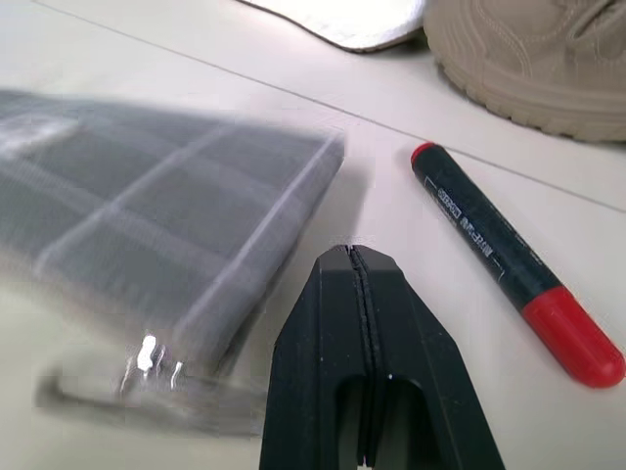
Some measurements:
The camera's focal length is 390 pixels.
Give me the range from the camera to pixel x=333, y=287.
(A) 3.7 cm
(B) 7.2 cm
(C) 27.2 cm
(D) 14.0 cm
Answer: B
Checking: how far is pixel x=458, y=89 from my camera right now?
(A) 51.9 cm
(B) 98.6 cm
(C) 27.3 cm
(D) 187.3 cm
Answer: C
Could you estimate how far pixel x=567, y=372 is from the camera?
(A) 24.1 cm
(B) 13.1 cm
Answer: B
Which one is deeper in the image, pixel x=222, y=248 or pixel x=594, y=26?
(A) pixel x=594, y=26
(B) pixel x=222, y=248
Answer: A
